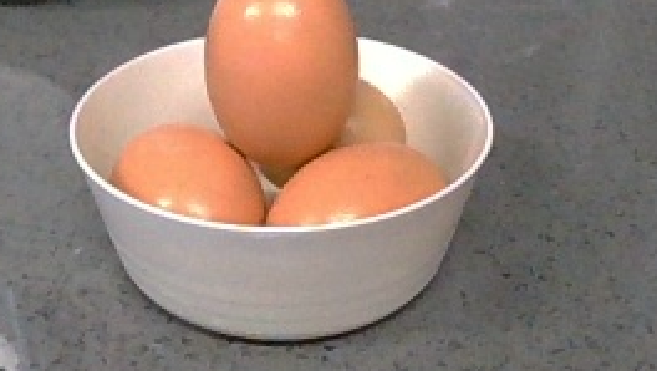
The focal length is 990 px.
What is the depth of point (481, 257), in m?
0.309
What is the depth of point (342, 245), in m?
0.239
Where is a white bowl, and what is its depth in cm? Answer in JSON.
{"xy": [252, 282], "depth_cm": 24.8}
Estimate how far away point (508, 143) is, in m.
0.374
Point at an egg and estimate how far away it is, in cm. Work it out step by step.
Location: (172, 165)
Edge pixels: (124, 148), (261, 194)
Apparent size = √((261 - 124)² + (194 - 148)²) = 145 px
Real size ≈ 4.1 cm
Distance = focal length · real size / apparent size = 990 · 4.1 / 145 = 28.0 cm
